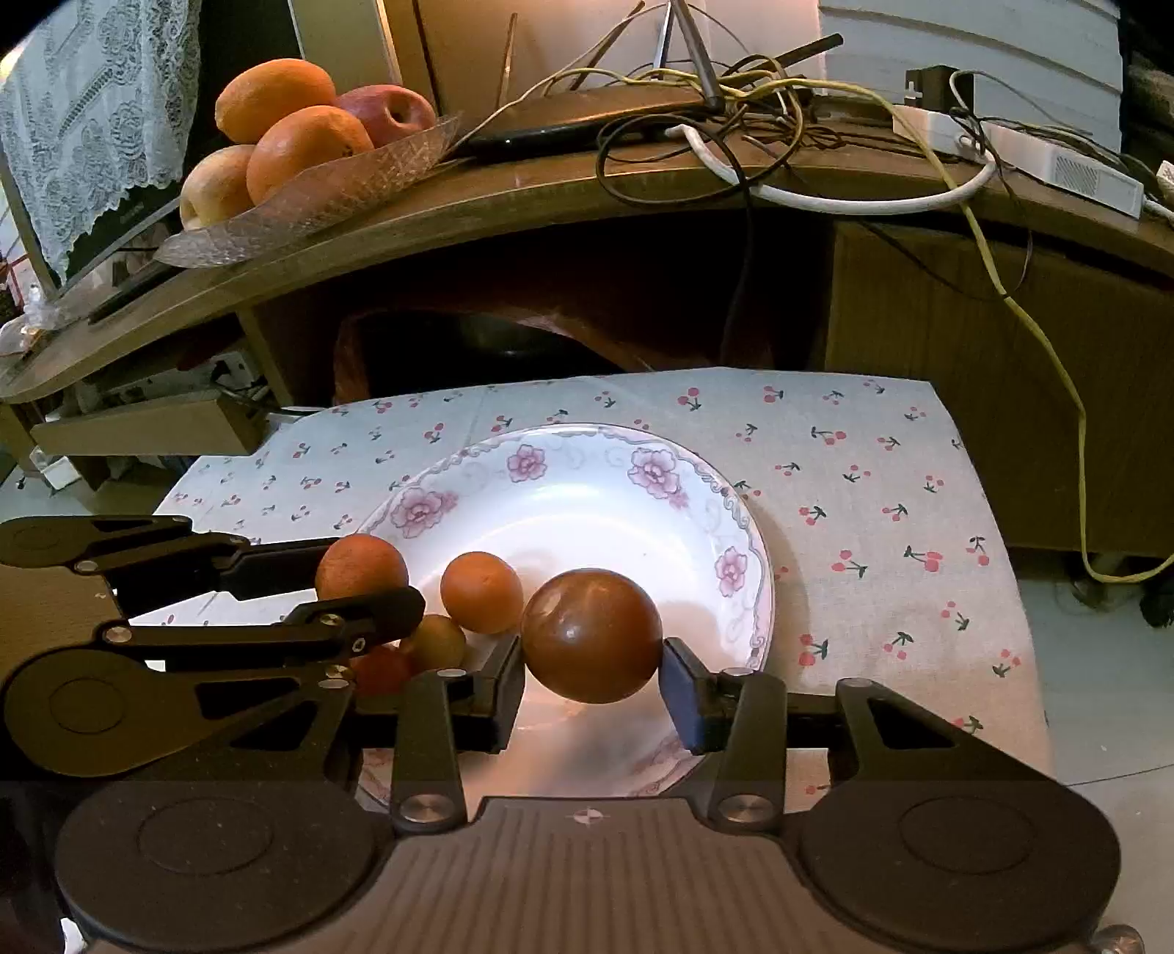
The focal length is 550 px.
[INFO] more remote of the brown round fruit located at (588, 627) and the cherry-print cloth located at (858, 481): cherry-print cloth
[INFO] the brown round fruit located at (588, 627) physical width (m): 0.036
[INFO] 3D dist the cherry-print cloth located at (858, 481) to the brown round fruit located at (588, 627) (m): 0.175
